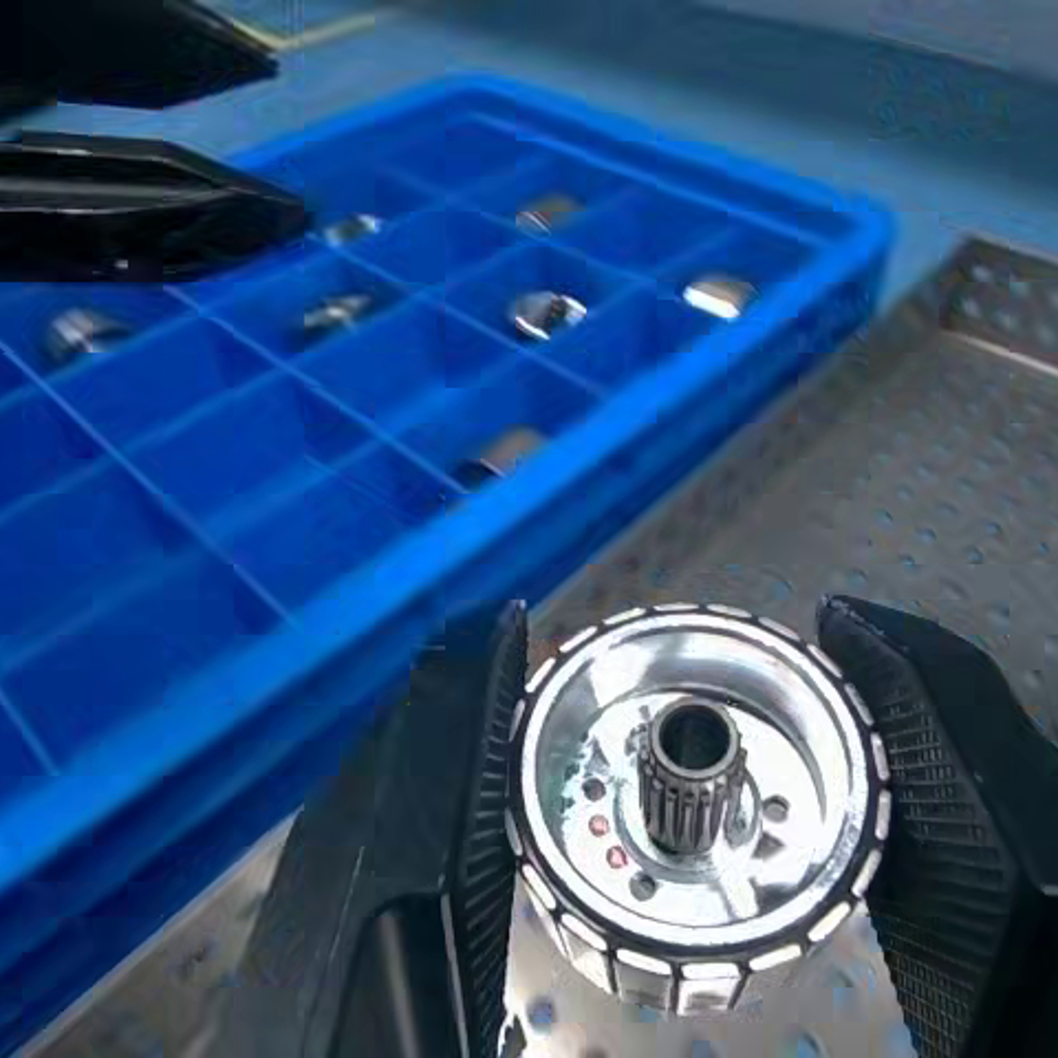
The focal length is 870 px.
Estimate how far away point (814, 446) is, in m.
0.30
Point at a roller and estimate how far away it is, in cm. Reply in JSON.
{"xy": [691, 810], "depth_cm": 7.8}
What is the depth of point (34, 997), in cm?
18.0
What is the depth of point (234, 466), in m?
0.30
